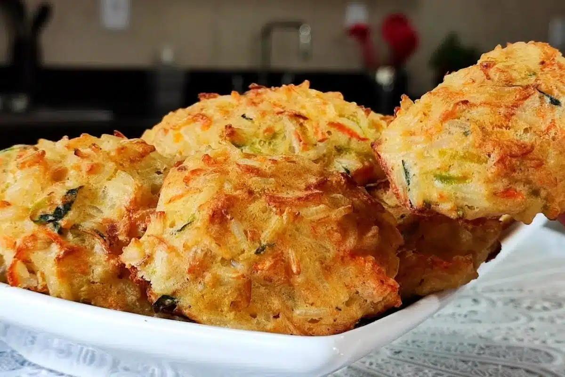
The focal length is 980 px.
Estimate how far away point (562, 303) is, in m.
0.38
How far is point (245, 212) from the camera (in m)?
0.25
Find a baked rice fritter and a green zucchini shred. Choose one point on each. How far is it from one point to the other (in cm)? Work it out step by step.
Baked rice fritter: pixel (266, 245), depth ≈ 24.8 cm
Green zucchini shred: pixel (59, 210), depth ≈ 27.6 cm
Difference in the image plane ≈ 5.9 cm
Depth difference = 27.6 - 24.8 = 2.8 cm
Distance = √(difference in the image plane² + depth difference²) = √(5.9² + 2.8²) = 6.5 cm
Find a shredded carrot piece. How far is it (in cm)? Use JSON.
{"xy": [346, 131], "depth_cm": 30.3}
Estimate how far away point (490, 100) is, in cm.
26.3
